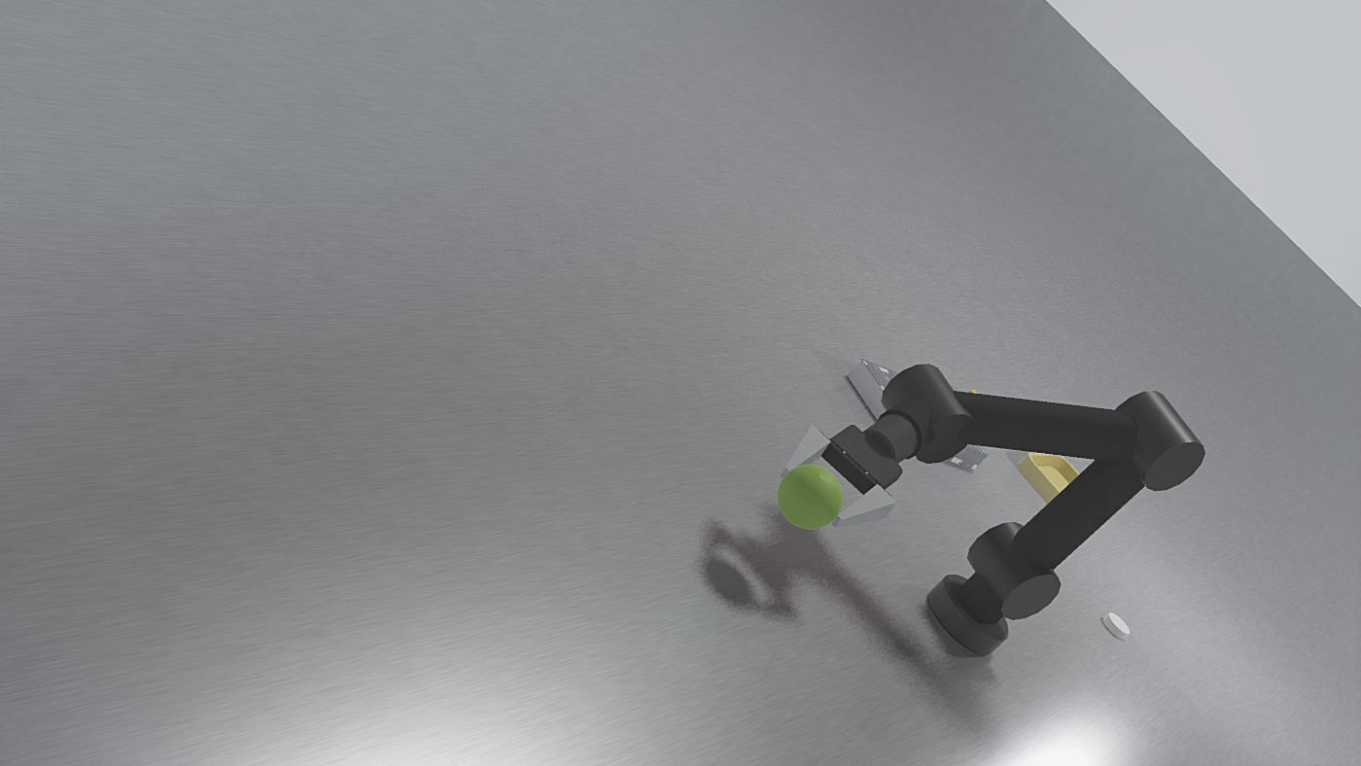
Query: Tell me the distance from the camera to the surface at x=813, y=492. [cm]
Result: around 210 cm
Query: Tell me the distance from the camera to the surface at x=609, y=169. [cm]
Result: around 281 cm
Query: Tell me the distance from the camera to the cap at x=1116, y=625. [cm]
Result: around 277 cm
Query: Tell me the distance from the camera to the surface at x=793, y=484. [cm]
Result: around 211 cm
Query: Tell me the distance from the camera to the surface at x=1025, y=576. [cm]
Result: around 235 cm
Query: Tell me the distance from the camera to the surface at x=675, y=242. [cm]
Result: around 277 cm
